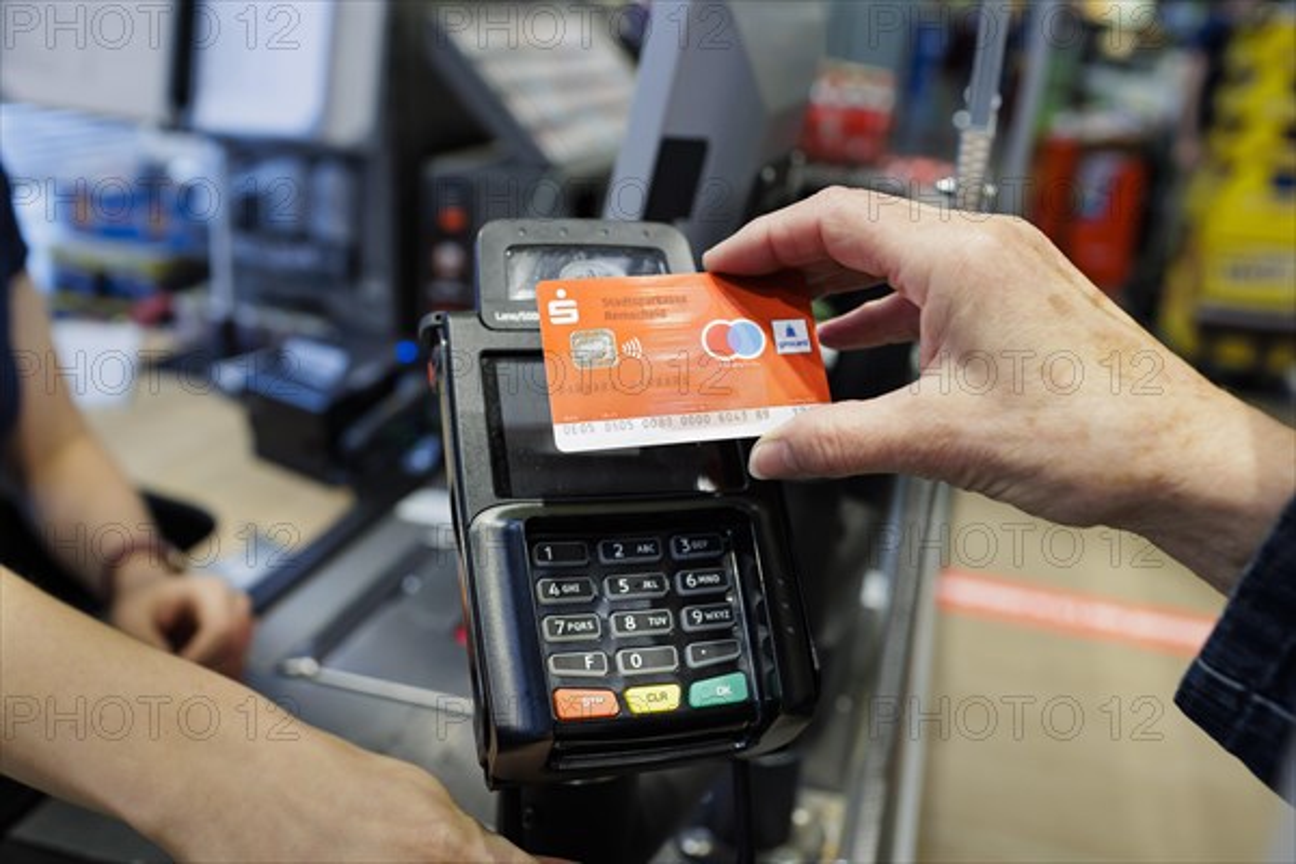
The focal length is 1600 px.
| the card payment terminal width estimate | 9.9 cm |
| the terminal keypad span across | 6.4 cm |
| point-to-point distance the orange bank card at column 677, row 359–the terminal keypad at column 640, row 623 | 8.1 cm |
| the card payment terminal span | 16.9 cm |
| the orange bank card maximum length | 8.4 cm |
